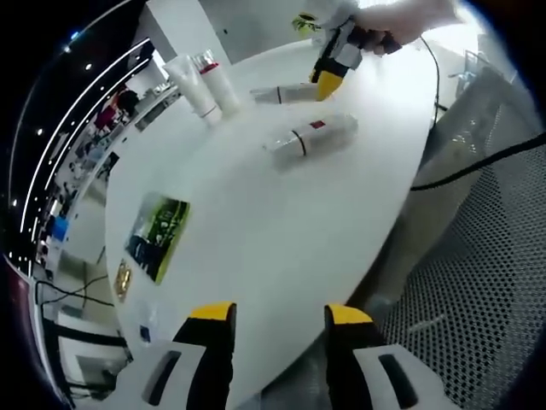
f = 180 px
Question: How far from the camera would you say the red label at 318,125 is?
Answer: Roughly 18.7 cm from the viewpoint.

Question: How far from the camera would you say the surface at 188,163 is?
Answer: Roughly 28.0 cm from the viewpoint.

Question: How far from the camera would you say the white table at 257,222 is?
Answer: Roughly 18.1 cm from the viewpoint.

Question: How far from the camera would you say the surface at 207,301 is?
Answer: Roughly 15.7 cm from the viewpoint.

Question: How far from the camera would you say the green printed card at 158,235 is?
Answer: Roughly 21.9 cm from the viewpoint.

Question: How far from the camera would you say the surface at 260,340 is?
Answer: Roughly 12.8 cm from the viewpoint.

